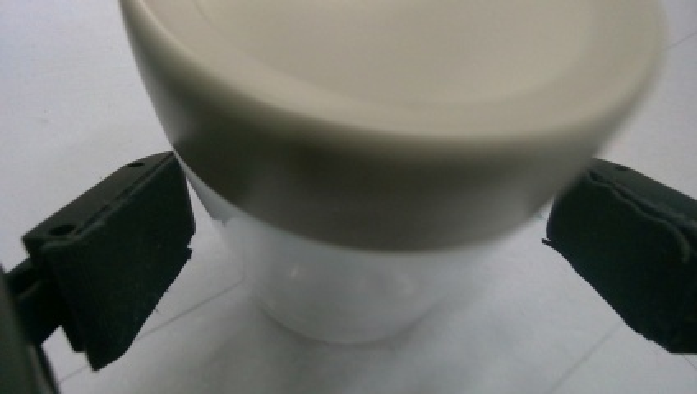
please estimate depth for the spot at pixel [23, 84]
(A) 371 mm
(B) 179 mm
(B) 179 mm
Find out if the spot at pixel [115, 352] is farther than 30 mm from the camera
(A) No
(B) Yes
(B) Yes
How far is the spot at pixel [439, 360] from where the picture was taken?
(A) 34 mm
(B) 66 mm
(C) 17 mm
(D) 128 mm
(D) 128 mm
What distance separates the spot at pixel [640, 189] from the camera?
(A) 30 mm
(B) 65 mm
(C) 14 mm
(B) 65 mm
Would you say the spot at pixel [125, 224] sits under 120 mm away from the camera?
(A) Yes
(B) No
(A) Yes
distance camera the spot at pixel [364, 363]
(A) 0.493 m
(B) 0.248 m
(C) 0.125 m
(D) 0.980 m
(C) 0.125 m
